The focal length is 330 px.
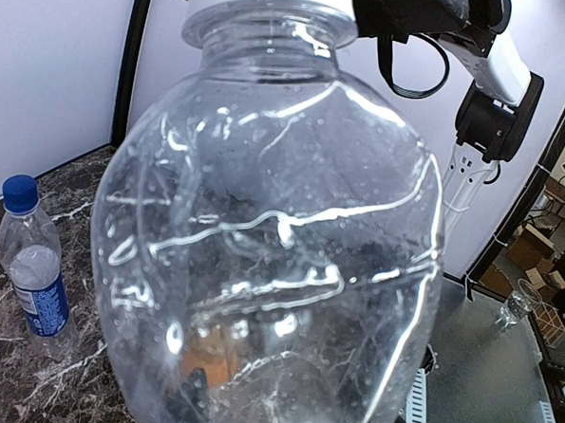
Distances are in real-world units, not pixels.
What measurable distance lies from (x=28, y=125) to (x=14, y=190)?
46.5 cm

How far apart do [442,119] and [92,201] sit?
73.0 cm

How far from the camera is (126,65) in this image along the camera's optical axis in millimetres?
709

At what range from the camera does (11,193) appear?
0.19 m

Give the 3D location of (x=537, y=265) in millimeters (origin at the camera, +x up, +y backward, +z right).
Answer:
(-575, -2728, 2746)

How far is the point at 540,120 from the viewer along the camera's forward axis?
1.759 ft

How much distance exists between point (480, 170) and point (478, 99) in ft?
0.32

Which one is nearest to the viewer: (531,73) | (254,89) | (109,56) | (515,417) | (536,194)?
(254,89)

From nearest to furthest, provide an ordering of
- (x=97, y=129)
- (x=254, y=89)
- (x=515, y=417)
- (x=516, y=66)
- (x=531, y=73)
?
(x=254, y=89)
(x=516, y=66)
(x=531, y=73)
(x=515, y=417)
(x=97, y=129)

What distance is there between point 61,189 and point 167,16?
0.47m

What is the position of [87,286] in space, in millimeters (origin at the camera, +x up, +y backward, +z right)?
(-110, -404, -280)

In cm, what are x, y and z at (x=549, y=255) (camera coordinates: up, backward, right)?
(-48.5, -272.8, 293.3)

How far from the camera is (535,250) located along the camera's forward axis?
9.101ft

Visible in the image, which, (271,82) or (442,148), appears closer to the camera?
(271,82)

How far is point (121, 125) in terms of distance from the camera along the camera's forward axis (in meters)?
0.79

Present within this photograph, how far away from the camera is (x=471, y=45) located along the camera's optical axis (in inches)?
8.01

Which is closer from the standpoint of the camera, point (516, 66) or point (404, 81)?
point (516, 66)

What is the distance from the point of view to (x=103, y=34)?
1.936 ft

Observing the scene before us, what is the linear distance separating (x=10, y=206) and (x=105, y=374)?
0.768 feet

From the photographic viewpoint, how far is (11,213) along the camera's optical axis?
7.67 inches

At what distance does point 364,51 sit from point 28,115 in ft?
2.27

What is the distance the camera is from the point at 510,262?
2.90 m
